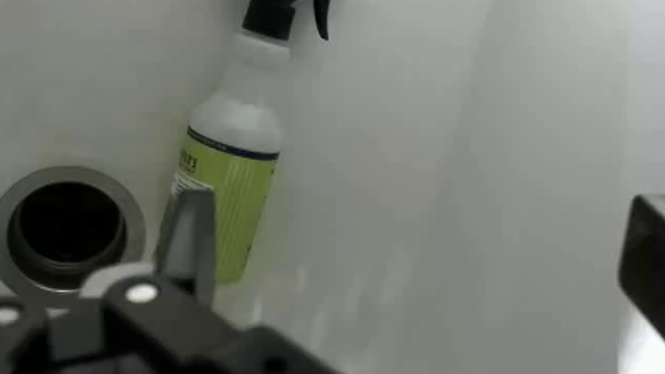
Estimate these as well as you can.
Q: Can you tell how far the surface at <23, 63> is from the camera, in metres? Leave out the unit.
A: 0.518
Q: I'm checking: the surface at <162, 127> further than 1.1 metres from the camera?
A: No
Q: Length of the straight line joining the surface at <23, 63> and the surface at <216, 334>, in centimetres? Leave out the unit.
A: 47.6
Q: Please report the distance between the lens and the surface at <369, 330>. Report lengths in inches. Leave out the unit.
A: 25.9
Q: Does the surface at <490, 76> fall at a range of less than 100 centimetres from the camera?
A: Yes
